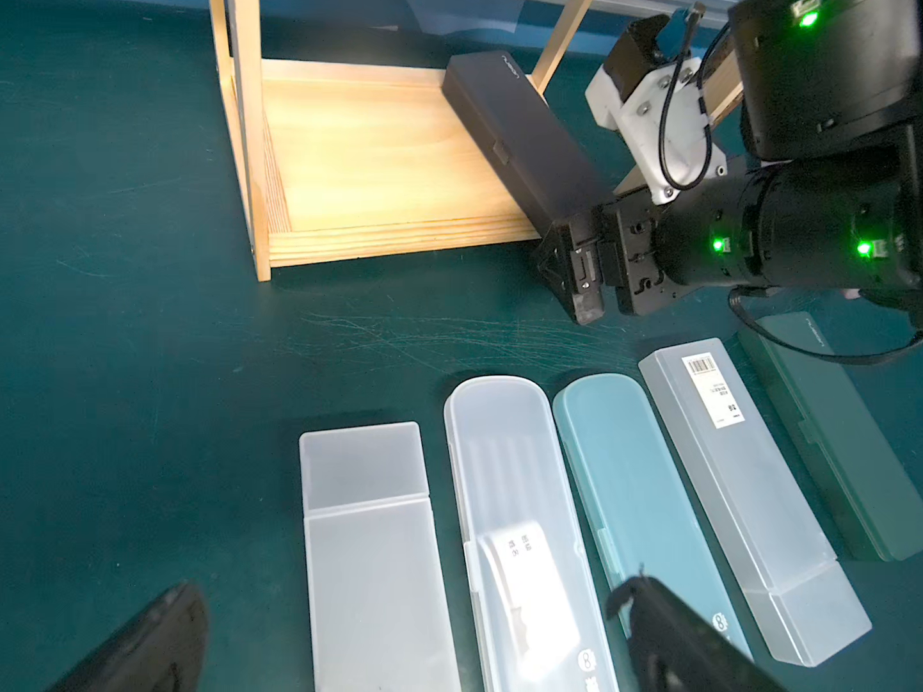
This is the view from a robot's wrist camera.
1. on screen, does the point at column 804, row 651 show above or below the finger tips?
below
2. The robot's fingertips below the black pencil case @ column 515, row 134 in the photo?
yes
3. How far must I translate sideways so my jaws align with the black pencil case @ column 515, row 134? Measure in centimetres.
right: 8.0
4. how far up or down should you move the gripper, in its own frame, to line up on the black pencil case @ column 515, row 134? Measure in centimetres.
up: 6.7
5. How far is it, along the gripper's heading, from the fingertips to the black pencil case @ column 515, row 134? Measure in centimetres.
31.8
